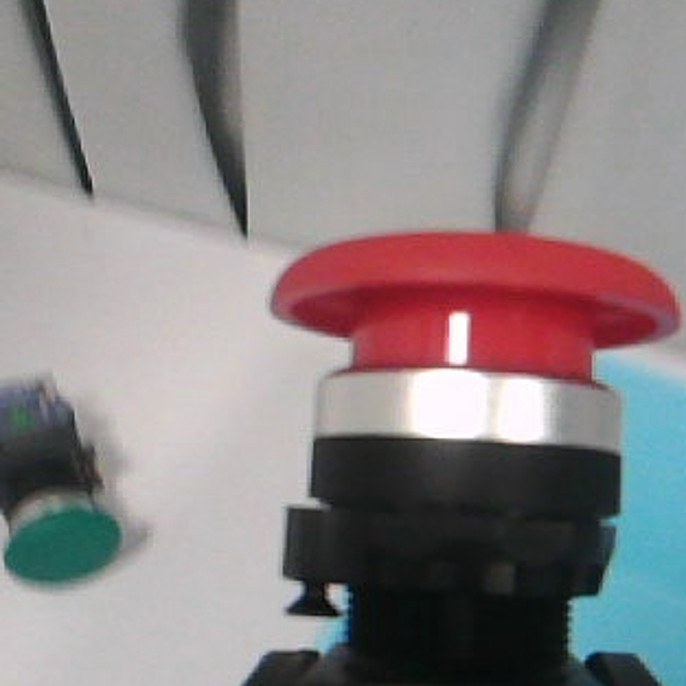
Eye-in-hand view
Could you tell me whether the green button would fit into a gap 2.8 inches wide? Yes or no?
yes
